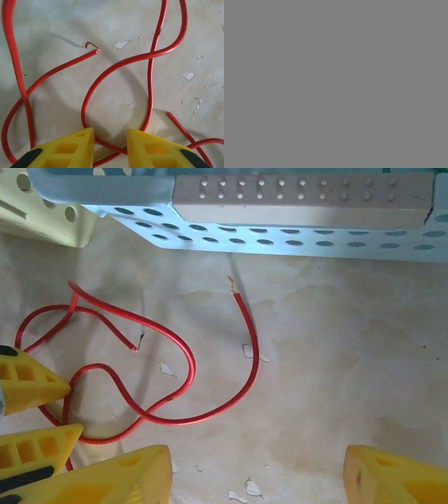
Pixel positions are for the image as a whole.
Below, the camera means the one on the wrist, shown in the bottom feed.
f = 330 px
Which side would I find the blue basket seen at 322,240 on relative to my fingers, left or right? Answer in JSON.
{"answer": "right"}
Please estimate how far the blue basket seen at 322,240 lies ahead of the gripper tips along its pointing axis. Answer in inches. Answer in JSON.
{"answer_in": 3.3}
